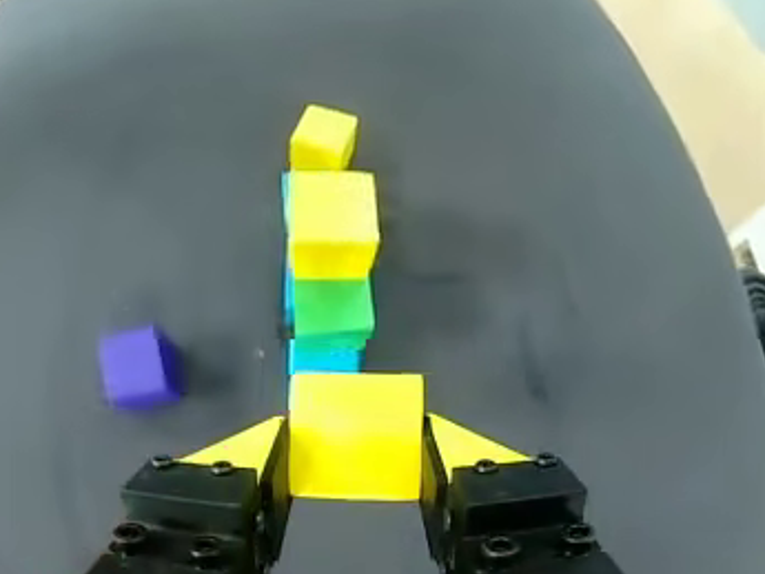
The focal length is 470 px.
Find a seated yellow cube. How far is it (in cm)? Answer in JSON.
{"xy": [335, 236], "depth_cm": 15.8}
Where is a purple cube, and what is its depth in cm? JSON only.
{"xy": [143, 377], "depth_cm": 18.0}
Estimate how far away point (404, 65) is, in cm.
33.4
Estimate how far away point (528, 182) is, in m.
0.296
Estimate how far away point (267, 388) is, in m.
0.216
